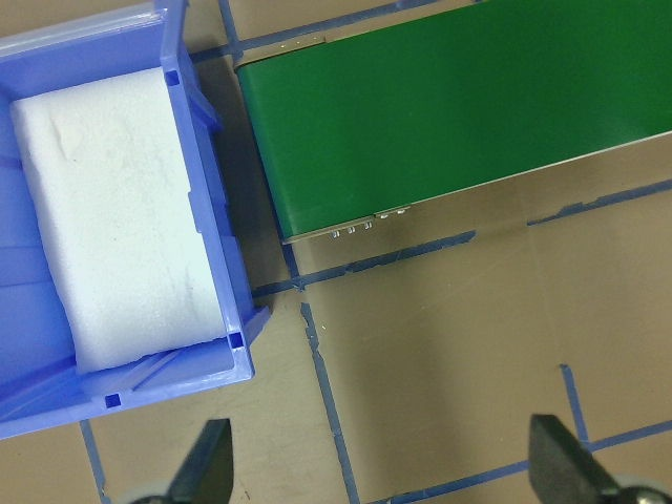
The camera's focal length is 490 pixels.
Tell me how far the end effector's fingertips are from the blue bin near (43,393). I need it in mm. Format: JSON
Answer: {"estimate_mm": 356}
